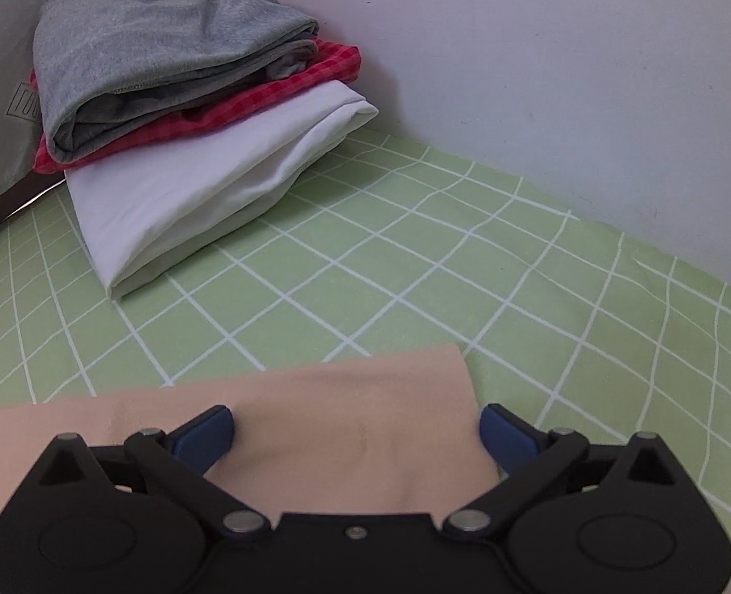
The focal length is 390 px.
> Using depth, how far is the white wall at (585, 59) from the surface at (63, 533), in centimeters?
About 32.2 cm
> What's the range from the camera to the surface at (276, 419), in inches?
About 6.1 in
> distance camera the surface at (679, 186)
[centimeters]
About 19.3 cm
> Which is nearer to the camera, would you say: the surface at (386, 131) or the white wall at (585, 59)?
The white wall at (585, 59)
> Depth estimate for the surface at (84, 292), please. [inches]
About 8.6 in
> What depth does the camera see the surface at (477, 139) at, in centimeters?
About 29.8 cm
